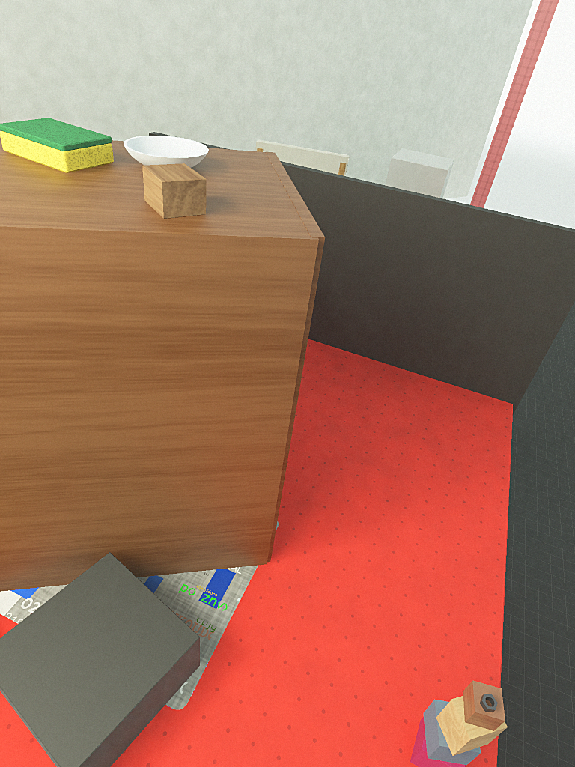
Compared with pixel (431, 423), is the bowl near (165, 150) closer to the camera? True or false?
true

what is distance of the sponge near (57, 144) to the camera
About 45.8 cm.

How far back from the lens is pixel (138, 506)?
Maybe 59.3 cm.

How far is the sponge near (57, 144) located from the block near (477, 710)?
Close to 66.1 cm.

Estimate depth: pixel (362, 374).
Around 113.6 cm.

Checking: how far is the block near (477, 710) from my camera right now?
Its depth is about 45.2 cm.

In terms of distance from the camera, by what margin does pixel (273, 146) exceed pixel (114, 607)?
About 159.1 cm.

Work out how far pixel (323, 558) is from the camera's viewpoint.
About 74.7 cm from the camera.

